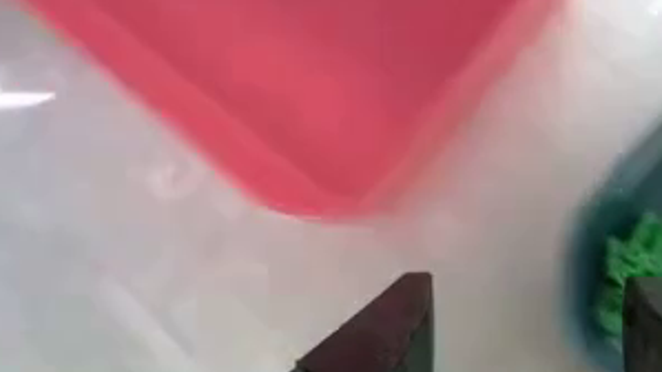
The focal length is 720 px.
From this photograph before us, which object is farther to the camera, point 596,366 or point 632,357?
point 596,366

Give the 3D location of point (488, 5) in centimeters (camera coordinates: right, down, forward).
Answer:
(4.9, -5.6, 21.8)

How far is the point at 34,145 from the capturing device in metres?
0.242

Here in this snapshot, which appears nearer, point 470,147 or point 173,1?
point 470,147

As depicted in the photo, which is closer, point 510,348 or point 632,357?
point 632,357

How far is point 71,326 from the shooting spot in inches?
8.99

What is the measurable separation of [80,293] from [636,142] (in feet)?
0.561

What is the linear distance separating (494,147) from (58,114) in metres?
0.134

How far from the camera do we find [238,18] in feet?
0.772

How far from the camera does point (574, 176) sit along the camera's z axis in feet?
0.676

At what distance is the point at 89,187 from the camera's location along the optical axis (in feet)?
0.773

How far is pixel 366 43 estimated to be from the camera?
8.85 inches

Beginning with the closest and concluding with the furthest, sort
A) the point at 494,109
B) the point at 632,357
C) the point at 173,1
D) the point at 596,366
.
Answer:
1. the point at 632,357
2. the point at 596,366
3. the point at 494,109
4. the point at 173,1

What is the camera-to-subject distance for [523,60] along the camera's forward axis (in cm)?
21.6

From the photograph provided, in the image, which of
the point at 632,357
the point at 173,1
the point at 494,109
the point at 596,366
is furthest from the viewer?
the point at 173,1

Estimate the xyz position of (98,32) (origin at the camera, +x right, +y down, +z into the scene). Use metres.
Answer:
(-0.070, -0.048, 0.244)

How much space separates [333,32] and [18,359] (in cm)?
13.3

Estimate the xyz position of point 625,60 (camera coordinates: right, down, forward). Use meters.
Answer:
(0.090, -0.039, 0.209)

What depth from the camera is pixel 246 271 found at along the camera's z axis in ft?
0.725

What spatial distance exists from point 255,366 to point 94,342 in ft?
0.158

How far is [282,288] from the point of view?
0.218 m

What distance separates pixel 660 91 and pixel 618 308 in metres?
0.069
